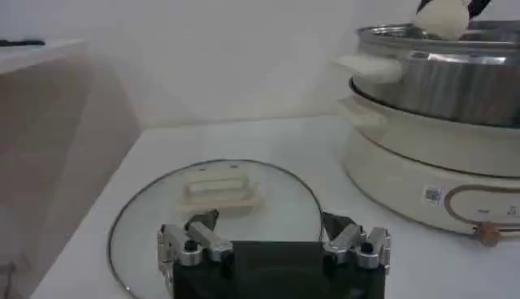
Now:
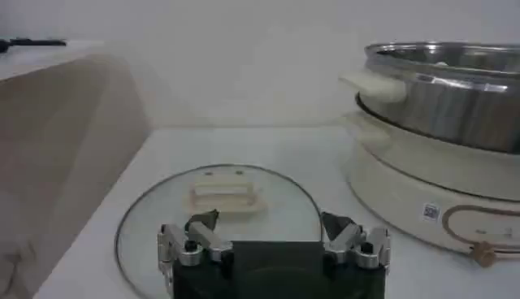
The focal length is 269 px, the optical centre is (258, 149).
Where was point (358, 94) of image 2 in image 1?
[352, 79]
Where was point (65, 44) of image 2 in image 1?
[44, 44]
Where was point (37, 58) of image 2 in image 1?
[14, 57]
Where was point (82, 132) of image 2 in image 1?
[70, 135]
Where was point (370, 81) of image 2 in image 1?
[363, 63]
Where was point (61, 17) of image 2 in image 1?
[39, 16]
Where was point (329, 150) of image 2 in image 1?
[324, 140]
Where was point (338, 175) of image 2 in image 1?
[335, 164]
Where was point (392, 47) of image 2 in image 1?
[383, 30]
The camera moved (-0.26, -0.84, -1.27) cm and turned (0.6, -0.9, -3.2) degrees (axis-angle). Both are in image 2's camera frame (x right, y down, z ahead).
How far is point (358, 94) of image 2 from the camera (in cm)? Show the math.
Same point in image 1: (352, 79)
Lens distortion: small
With the camera's turn undone = (352, 79) rotated by (-0.6, 0.9, 3.2) degrees = (360, 87)
Shift in y = 87 - 94 = -7 px, too small to triangulate
Depth by eye: about 41.0 cm
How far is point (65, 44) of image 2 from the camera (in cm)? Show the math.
Same point in image 1: (44, 44)
Lens distortion: small
With the camera's turn undone = (44, 44) rotated by (-0.6, 0.9, 3.2) degrees = (58, 37)
Shift in x = 58 - 65 = -7 px, too small to triangulate
Depth by eye: about 50.0 cm
